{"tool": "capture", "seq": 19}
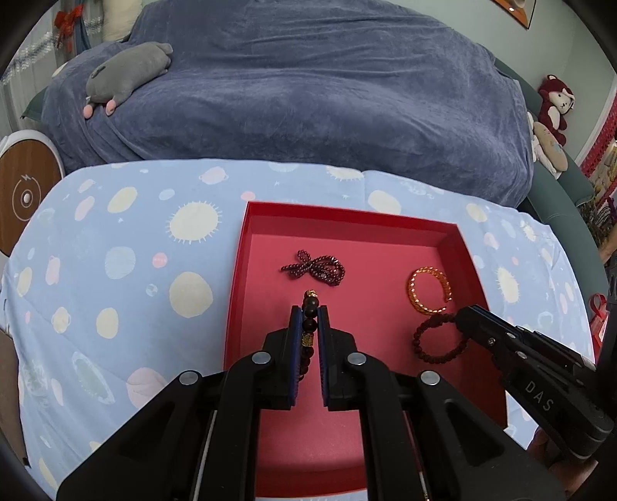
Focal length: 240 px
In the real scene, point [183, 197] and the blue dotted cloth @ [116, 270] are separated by 127 millimeters, point to point.
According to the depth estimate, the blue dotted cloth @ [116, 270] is 200 millimeters from the camera.
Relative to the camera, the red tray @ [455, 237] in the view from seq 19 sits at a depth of 245 millimeters.
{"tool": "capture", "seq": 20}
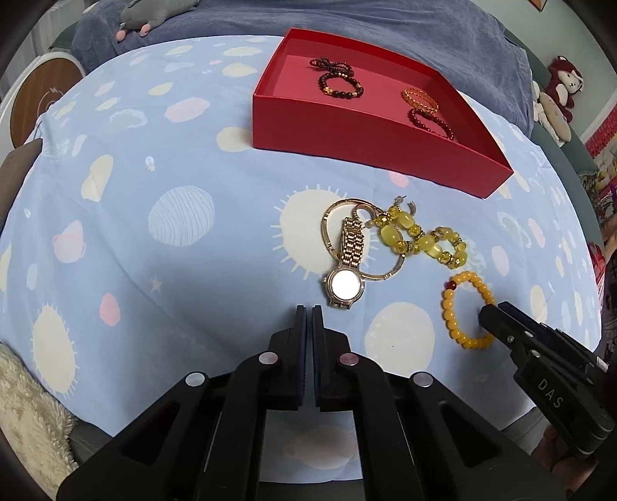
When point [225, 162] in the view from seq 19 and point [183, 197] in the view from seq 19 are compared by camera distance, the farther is point [225, 162] in the view from seq 19.
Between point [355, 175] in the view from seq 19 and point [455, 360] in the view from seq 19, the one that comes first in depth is point [455, 360] in the view from seq 19.
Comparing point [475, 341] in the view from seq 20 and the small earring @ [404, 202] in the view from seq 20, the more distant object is the small earring @ [404, 202] in the view from seq 20.
